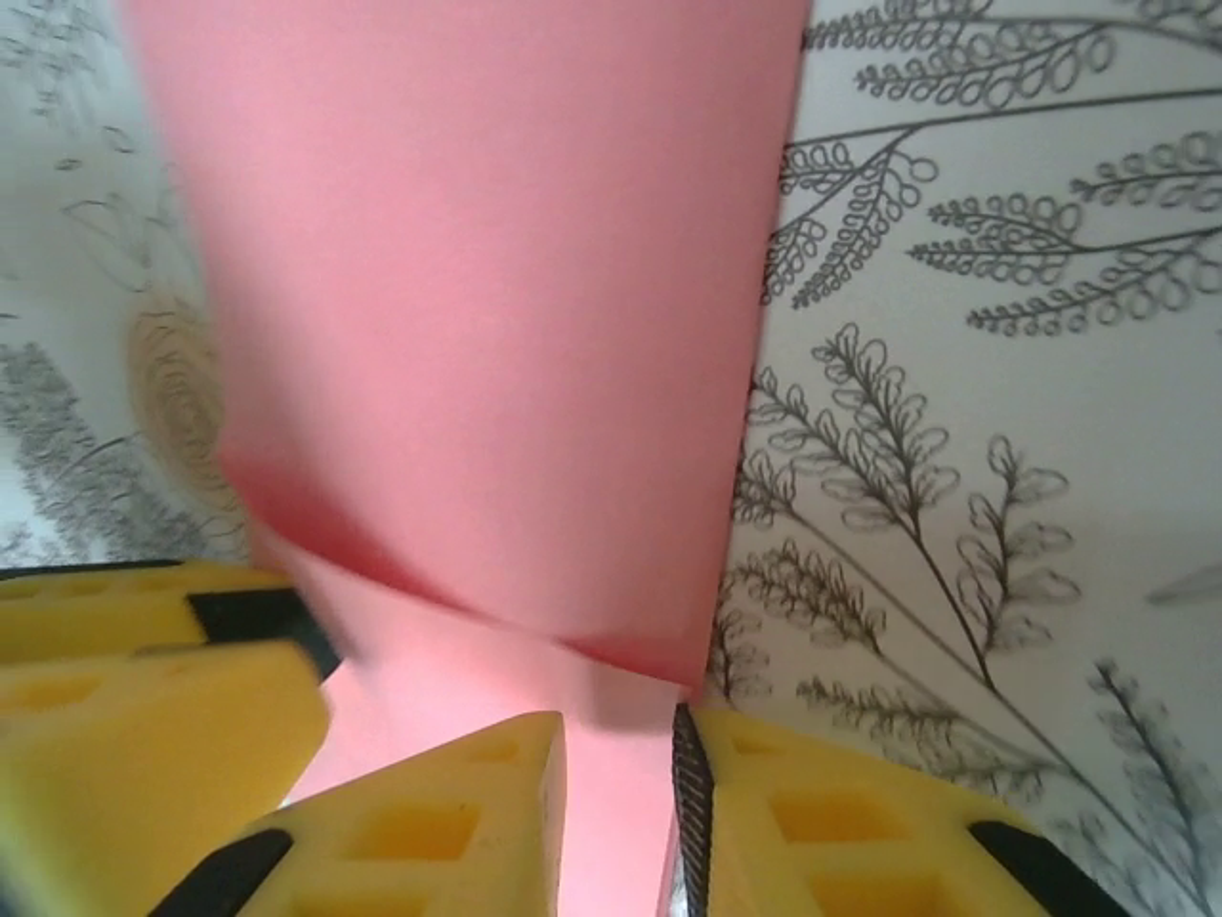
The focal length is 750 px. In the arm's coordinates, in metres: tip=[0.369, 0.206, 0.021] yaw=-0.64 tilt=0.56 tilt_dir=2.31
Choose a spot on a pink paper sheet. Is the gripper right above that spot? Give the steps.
Pink paper sheet: at (482, 214)
Spot straight below the gripper: (659, 703)
Gap right in the image ~ -0.024 m
Gap up in the image ~ 0.063 m
Image right, in the arm's axes = (cos(yaw), sin(yaw)) = (cos(-0.64), sin(-0.64)) = (0.802, -0.597)
Image up, in the arm's axes = (-sin(yaw), cos(yaw)) = (0.597, 0.802)
Move = gap right * image right + gap up * image up = -0.024 * (0.802, -0.597) + 0.063 * (0.597, 0.802) = (0.018, 0.065) m
Goal = tip + move = (0.369, 0.206) + (0.018, 0.065) = (0.387, 0.271) m
Length of the move = sqrt(0.018**2 + 0.065**2) = 0.067 m
Lined up (within 0.02 m)? 0.067 >= 0.02, so no
